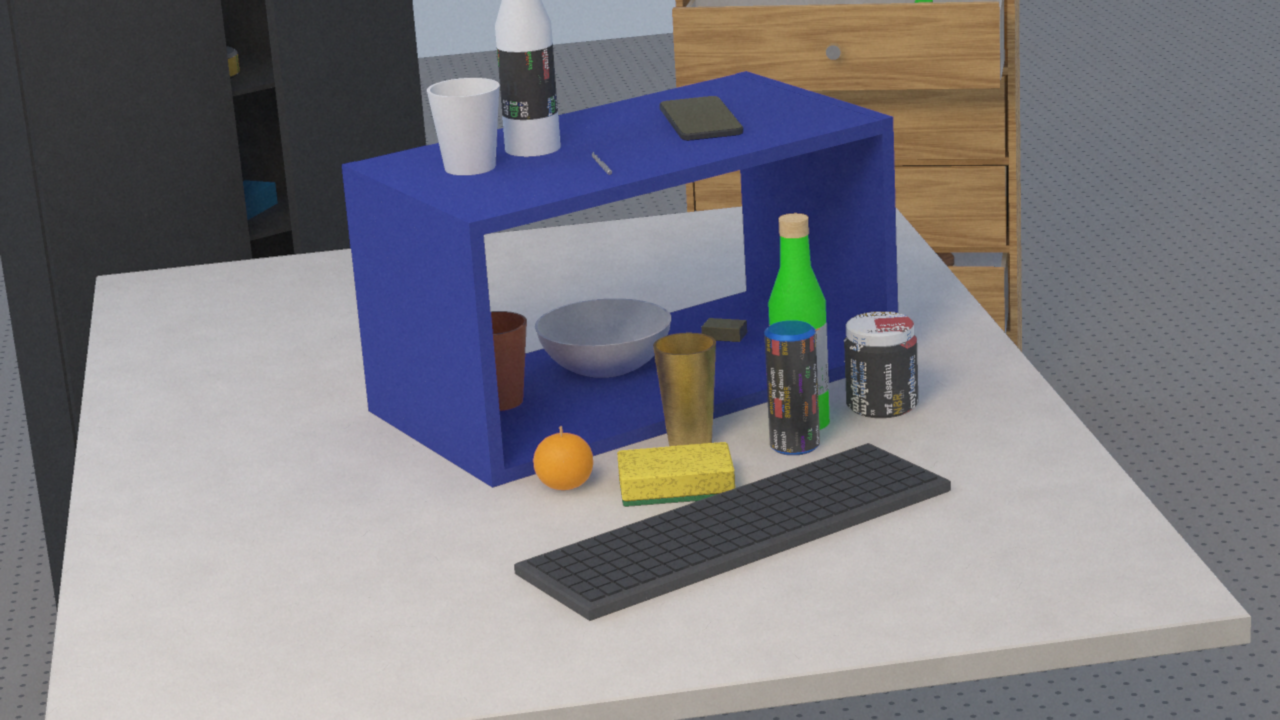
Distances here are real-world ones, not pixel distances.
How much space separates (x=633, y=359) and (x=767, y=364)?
232 mm

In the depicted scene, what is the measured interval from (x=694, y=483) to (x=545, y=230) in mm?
928

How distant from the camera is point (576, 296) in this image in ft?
10.43

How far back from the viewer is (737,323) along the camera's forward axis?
2959 millimetres

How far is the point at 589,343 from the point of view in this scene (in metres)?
2.94

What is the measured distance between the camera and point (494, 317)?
2.82m

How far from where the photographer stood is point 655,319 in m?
2.92

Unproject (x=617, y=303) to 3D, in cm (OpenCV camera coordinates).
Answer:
(-2.6, -6.5, 295.0)

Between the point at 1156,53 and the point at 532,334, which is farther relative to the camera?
the point at 1156,53

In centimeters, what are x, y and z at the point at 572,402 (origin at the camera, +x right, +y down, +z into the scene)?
(-7.4, 4.7, 280.7)

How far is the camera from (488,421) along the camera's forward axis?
261.7cm

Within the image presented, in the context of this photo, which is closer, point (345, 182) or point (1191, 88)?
point (345, 182)

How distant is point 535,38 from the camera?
2704 millimetres

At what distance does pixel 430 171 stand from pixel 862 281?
1.708 ft

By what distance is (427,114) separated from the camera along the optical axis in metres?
6.62

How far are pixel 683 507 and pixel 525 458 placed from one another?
0.22m

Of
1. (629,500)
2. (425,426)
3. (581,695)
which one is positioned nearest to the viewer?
(581,695)
